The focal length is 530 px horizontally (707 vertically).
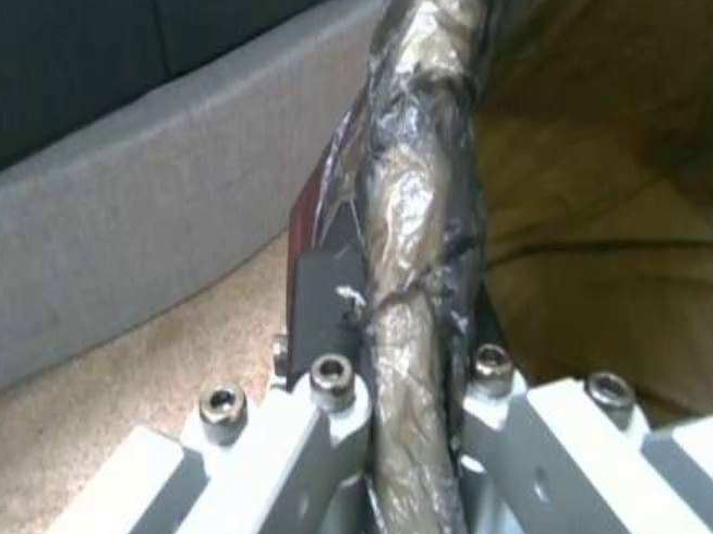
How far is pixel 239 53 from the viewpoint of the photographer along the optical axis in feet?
1.731

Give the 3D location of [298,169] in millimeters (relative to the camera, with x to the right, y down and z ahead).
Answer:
(-70, -87, 624)

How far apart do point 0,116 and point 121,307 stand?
0.639ft

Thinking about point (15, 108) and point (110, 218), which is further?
point (110, 218)

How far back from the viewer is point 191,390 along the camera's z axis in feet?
1.713

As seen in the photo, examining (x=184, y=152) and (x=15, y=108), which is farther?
(x=184, y=152)

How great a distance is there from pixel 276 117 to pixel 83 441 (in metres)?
0.312

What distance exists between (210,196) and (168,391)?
15.6 cm

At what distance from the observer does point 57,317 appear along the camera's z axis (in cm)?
49.2

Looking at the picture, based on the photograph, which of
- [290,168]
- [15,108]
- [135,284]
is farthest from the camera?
[290,168]

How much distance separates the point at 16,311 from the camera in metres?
0.462

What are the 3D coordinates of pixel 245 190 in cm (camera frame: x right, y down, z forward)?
(-12.3, -6.3, 57.5)

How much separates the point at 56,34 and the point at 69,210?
11.6 centimetres

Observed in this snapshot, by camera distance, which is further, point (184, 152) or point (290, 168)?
point (290, 168)

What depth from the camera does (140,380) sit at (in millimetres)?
523

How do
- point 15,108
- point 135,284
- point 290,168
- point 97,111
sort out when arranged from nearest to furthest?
point 15,108 → point 97,111 → point 135,284 → point 290,168

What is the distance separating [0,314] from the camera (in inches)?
17.90

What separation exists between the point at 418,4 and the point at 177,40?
0.418m

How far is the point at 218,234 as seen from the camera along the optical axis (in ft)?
1.886

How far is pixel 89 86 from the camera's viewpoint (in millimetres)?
431

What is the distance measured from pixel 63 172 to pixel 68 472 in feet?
0.669

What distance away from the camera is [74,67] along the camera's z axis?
41.3 centimetres

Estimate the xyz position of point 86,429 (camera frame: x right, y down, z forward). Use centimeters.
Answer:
(-25.8, 11.8, 48.6)
